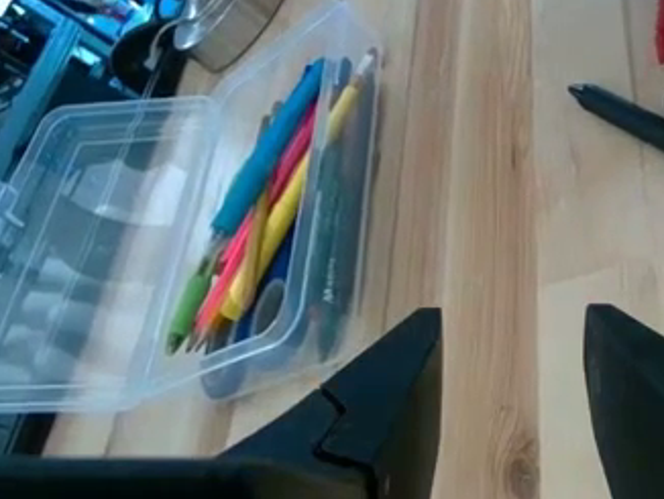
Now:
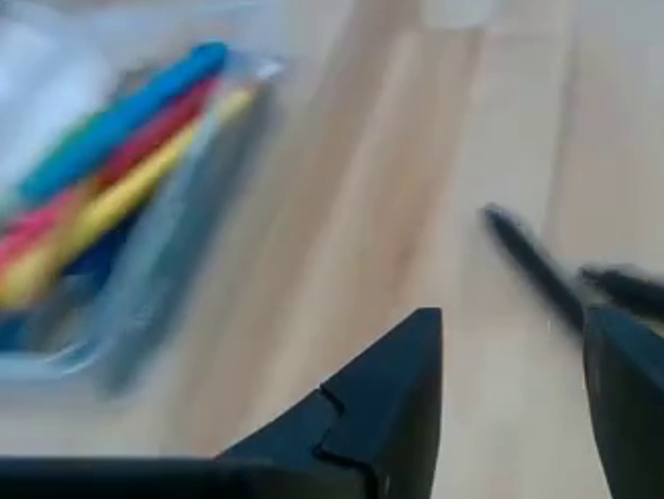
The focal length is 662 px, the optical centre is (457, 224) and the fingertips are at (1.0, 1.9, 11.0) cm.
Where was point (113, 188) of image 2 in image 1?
[277, 203]
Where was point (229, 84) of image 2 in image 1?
[335, 87]
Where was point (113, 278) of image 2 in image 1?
[291, 268]
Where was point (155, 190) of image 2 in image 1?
[308, 193]
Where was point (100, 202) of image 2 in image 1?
[271, 217]
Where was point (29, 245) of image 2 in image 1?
[236, 269]
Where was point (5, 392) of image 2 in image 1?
[256, 379]
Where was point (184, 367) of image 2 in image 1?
[370, 318]
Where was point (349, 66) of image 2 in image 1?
[427, 28]
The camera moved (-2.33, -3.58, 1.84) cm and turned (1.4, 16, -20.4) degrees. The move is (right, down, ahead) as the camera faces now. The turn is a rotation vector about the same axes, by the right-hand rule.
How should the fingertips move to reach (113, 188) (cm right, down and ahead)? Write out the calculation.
In image 1: (277, 203)
Lens distortion: small
With the camera's turn undone = (277, 203) rotated by (-1.4, -16, 20.4) degrees = (80, 113)
Disparity in y = 113 - 188 = -75 px
Pixels from centre = 113 - 224 = -111 px
Depth = (focal length * move down - pixels from centre * move ahead) / disparity = (662 * (-3.58) - (-111) * 1.84) / (-75) = (-2369.96 - (-204.24)) / (-75) = -2165.72 / (-75) = 28.9 cm
Right of the camera ≈ -15.2 cm
Down from the camera ≈ -1.6 cm
From the fingertips = (right, down, depth) - fingertips = (-15.2, -1.6, 28.9) - (1.0, 1.9, 11.0) = (-16.2, -3.5, 17.9) cm
Between the fingers? no
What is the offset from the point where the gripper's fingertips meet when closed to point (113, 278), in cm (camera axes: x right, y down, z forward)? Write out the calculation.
In image 1: (291, 268)
Lens distortion: small
With the camera's turn undone = (291, 268) rotated by (-1.4, -16, 20.4) degrees = (69, 187)
Disparity in y = 187 - 278 = -91 px
Pixels from centre = 187 - 224 = -37 px
Depth = (focal length * move down - pixels from centre * move ahead) / disparity = (662 * (-3.58) - (-37) * 1.84) / (-91) = (-2369.96 - (-68.08)) / (-91) = -2301.88 / (-91) = 25.3 cm
Right of the camera ≈ -13.3 cm
Down from the camera ≈ 2.0 cm
From the fingertips = (right, down, depth) - fingertips = (-13.3, 2.0, 25.3) - (1.0, 1.9, 11.0) = (-14.3, 0.1, 14.3) cm
Between the fingers? no
